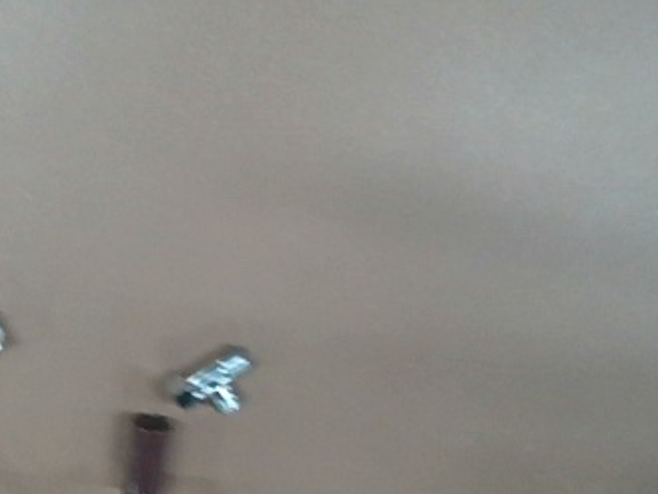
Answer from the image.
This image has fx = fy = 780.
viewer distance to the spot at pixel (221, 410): 56.0 centimeters
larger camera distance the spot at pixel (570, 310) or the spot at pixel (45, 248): the spot at pixel (570, 310)
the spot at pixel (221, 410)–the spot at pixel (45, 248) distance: 17.1 centimeters
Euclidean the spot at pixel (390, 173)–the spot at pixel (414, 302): 9.6 centimeters
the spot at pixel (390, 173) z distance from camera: 55.9 centimeters
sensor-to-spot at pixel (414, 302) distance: 58.3 centimeters
